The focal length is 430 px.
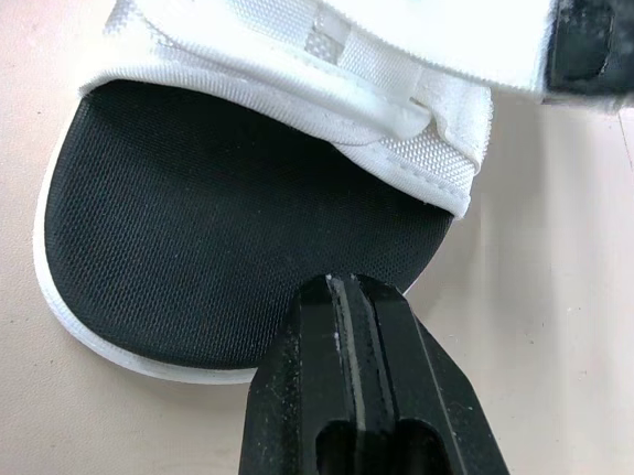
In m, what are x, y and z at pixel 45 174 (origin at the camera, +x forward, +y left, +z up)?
(0.104, 0.067, 0.016)

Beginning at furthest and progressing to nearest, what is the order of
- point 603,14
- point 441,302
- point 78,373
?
point 441,302, point 78,373, point 603,14

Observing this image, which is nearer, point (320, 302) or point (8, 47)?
point (320, 302)

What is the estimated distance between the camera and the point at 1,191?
0.100 metres

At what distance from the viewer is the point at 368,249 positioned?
0.104 metres

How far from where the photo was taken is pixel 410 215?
10.9 cm

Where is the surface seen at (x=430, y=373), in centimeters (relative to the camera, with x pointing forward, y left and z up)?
(6.2, -1.6, -2.0)

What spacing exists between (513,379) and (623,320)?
0.071 metres

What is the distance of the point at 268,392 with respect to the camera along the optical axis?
2.38 inches

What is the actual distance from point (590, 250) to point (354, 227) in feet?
0.430

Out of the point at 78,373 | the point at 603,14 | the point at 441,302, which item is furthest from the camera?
the point at 441,302

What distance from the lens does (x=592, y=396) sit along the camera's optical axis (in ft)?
0.529

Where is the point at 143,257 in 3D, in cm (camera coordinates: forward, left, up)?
(8.3, 3.4, -0.4)

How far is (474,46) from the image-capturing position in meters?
0.072

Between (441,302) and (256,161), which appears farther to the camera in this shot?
(441,302)

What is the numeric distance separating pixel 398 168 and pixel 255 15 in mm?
41

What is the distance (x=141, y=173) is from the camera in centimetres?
8.7

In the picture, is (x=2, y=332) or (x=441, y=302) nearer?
(x=2, y=332)

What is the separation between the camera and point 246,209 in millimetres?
96

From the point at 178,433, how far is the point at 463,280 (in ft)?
0.320

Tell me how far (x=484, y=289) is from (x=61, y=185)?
0.127 m

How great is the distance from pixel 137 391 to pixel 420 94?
0.292 ft

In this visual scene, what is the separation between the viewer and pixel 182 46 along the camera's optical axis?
0.076m
